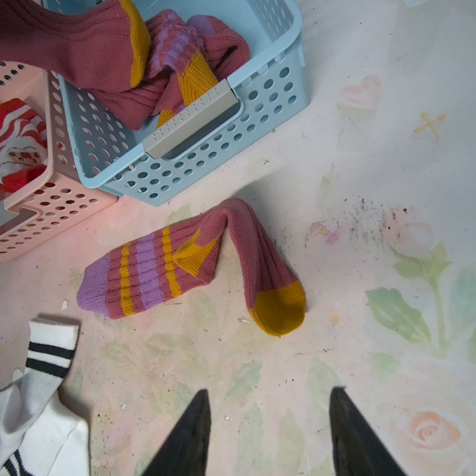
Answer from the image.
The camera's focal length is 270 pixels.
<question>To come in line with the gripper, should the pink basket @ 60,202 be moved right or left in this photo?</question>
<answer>Right.</answer>
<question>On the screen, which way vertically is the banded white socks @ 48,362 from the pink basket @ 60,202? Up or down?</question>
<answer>Down.</answer>
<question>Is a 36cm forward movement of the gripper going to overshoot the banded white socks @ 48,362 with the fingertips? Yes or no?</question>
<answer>Yes.</answer>
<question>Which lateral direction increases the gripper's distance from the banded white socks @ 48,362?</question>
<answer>Right.</answer>
